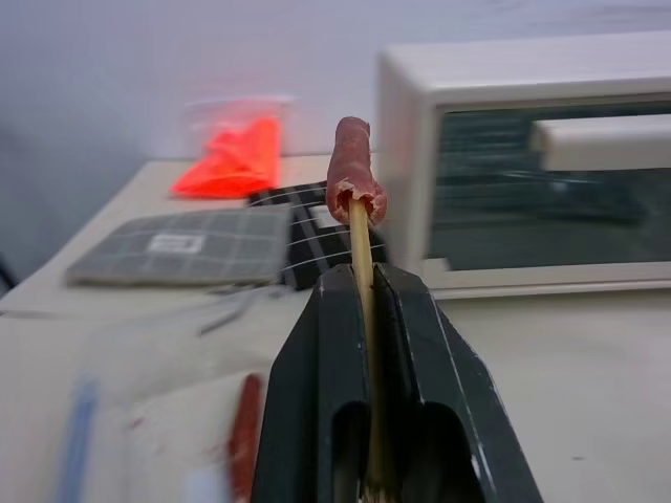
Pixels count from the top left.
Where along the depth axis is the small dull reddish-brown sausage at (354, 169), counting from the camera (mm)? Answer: 123mm
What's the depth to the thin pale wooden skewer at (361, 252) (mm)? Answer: 98mm
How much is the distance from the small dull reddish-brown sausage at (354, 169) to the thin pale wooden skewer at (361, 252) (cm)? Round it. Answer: 3cm
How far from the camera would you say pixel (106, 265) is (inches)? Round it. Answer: 17in
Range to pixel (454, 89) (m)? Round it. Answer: 0.26m
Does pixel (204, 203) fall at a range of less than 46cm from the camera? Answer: no
